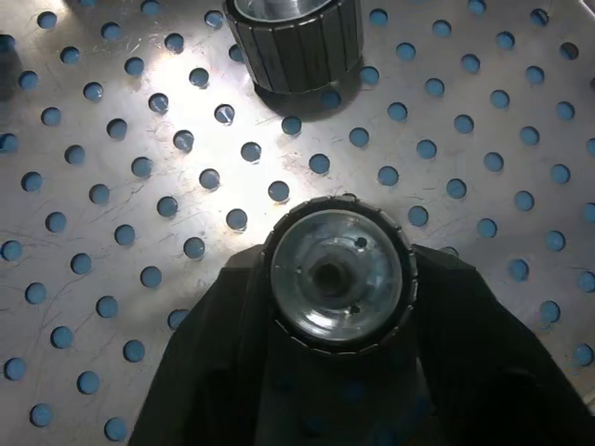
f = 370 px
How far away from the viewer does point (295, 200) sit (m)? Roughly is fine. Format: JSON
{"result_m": 0.11}

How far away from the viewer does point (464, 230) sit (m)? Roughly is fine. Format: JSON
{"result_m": 0.11}

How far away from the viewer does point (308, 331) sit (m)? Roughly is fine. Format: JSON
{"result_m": 0.09}

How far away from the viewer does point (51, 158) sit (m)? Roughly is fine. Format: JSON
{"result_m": 0.11}

